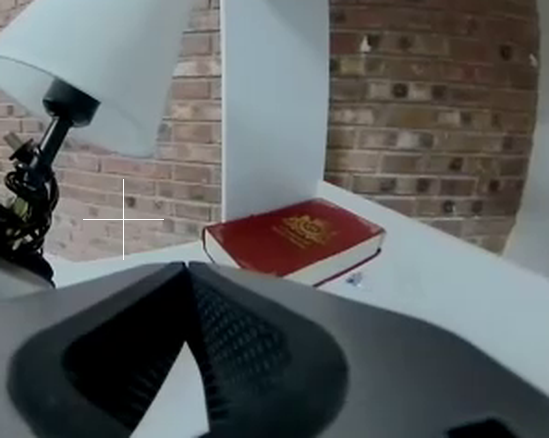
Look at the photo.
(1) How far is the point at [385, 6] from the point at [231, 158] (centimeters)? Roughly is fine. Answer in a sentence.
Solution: My estimate is 51 cm.
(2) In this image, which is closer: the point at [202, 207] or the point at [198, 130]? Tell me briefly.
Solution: The point at [198, 130].
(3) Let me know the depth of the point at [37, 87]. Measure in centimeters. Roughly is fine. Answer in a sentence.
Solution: It's about 16 cm away.
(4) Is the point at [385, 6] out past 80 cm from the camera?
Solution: No.
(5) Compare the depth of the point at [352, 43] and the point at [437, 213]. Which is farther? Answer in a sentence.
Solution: That's the point at [437, 213].
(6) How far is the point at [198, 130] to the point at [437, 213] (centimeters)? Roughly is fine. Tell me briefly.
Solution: Roughly 68 cm.
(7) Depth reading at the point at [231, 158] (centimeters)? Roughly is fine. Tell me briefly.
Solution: Roughly 47 cm from the viewpoint.
